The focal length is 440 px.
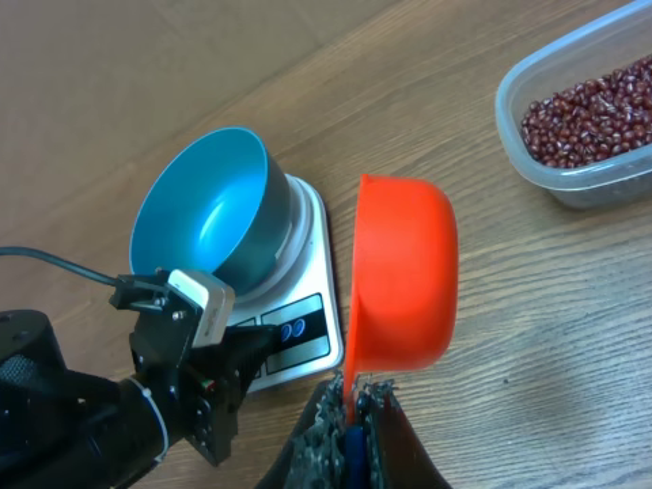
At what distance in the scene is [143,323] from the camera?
0.305 m

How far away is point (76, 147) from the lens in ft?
2.415

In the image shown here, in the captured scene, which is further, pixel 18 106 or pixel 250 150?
pixel 18 106

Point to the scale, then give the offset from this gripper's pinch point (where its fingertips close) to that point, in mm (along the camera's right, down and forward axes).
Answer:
[314, 245], offset (-18, -34, 317)

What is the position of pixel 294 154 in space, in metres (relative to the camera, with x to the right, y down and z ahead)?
(-0.036, -0.106, 0.524)

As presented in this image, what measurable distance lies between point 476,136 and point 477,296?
0.153m

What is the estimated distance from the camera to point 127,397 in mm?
289

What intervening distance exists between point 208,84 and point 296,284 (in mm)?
381

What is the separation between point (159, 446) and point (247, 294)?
14.6 cm

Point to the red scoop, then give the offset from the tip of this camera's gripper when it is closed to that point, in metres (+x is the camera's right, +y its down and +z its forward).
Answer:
[401, 272], offset (0.007, -0.029, -0.007)

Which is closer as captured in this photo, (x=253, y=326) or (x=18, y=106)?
(x=253, y=326)

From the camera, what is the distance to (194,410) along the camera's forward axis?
30.5cm

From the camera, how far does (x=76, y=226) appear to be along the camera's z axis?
0.765 m

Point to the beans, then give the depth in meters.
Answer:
[640, 88], 0.279 meters

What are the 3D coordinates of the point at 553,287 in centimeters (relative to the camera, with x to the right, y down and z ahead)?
(16.0, 3.0, 29.7)

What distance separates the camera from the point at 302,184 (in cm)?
45.3

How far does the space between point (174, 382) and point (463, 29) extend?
0.432 m

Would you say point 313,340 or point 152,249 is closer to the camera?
point 313,340

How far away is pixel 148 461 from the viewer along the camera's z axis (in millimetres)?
290

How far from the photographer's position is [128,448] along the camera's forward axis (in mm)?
278
